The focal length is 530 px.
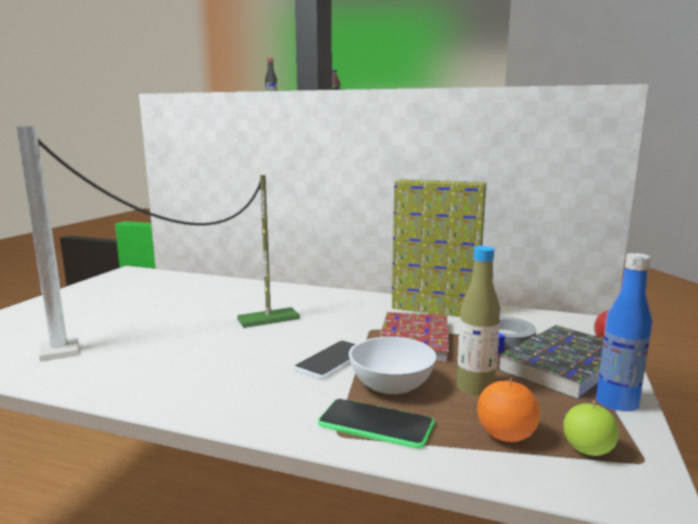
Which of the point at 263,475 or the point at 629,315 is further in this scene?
the point at 263,475

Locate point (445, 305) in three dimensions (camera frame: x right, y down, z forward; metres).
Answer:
(0.213, 0.095, 1.177)

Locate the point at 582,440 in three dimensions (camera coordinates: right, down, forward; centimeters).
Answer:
(29.3, 22.4, 66.7)

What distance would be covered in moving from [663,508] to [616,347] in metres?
0.24

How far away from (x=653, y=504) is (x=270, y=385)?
0.55m

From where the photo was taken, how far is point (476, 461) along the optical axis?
2.217 ft

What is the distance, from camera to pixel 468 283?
1.15 m

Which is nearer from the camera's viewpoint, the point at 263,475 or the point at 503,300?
the point at 503,300

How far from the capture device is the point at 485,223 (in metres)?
1.35

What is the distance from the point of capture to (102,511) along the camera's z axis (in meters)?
1.46

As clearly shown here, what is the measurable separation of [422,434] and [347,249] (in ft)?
2.73

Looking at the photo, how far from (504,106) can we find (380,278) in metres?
0.55

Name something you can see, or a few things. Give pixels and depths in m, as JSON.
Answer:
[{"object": "bottle", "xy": [479, 326], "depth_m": 0.808}, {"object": "phone", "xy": [377, 422], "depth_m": 0.747}, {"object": "book", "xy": [557, 361], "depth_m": 0.891}, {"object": "box", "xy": [435, 243], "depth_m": 1.151}]

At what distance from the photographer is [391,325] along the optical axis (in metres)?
1.07

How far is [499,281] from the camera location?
54.32 inches

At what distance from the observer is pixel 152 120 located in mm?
1606

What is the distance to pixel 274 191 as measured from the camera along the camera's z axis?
152.9cm

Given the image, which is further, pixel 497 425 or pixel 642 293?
pixel 642 293
